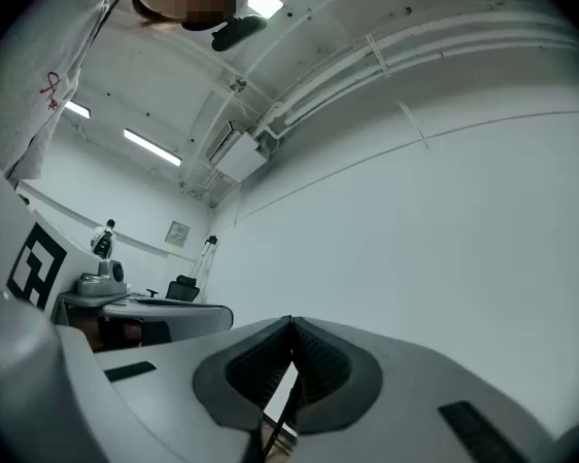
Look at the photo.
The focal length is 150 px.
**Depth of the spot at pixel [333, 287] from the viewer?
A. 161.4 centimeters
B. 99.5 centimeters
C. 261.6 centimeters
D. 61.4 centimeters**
B

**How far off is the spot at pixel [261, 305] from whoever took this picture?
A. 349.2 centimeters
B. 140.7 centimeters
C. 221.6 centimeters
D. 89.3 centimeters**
B

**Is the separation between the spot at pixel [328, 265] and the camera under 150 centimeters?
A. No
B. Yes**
B

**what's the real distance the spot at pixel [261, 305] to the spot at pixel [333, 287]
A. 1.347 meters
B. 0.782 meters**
B

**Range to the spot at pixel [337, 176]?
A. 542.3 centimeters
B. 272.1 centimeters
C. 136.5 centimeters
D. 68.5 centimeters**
C

